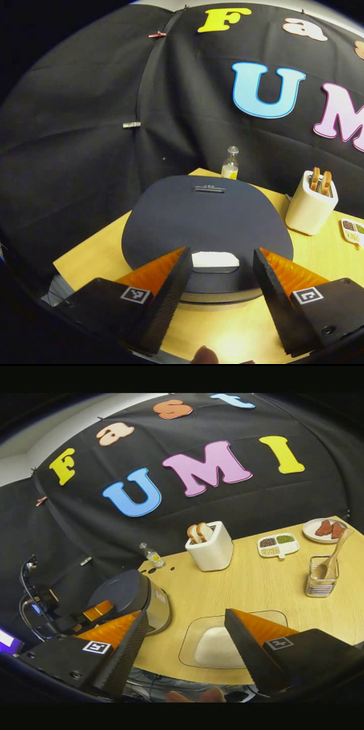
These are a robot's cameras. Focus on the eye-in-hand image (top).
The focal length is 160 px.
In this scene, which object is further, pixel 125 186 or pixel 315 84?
pixel 125 186

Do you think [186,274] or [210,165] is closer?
[186,274]

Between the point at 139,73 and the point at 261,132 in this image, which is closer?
the point at 261,132

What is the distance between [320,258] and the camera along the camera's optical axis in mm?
288

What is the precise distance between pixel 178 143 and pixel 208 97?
0.322 meters

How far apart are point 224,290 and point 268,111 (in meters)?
0.722

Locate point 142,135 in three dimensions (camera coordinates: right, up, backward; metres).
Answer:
(-0.251, 0.306, -0.914)

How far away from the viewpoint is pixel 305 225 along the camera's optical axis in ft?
1.241

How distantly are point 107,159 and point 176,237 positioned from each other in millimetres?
782

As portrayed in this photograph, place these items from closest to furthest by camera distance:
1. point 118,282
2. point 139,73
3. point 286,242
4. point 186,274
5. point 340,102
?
point 118,282
point 186,274
point 286,242
point 340,102
point 139,73

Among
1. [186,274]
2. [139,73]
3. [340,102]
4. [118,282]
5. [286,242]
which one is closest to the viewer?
[118,282]

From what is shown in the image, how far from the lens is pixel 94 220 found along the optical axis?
837mm

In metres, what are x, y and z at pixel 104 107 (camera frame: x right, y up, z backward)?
(-0.428, 0.428, -0.693)

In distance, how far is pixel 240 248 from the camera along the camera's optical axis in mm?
165

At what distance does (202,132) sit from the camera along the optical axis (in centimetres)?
77.4

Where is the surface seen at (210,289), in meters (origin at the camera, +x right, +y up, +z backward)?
(0.020, -0.119, -0.125)

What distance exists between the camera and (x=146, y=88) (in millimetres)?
797

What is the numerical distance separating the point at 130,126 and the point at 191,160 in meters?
0.421

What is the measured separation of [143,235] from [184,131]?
740 mm

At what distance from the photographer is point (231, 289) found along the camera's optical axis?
0.121 m

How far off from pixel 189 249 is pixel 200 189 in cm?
15.3

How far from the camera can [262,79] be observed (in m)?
0.512

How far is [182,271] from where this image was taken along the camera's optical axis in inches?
4.50
